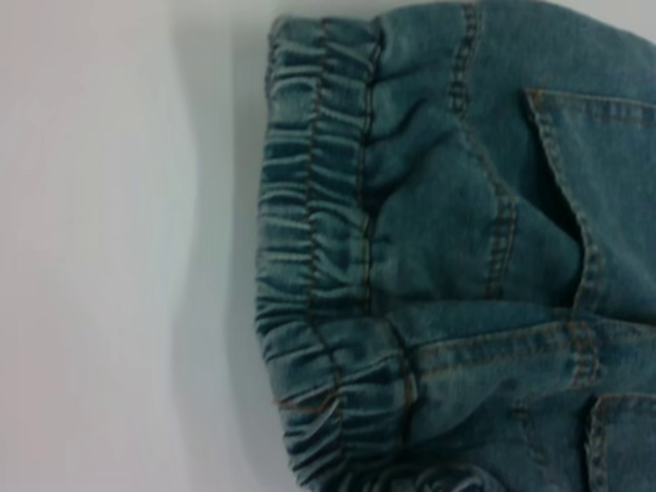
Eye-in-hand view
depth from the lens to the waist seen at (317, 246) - 226 millimeters
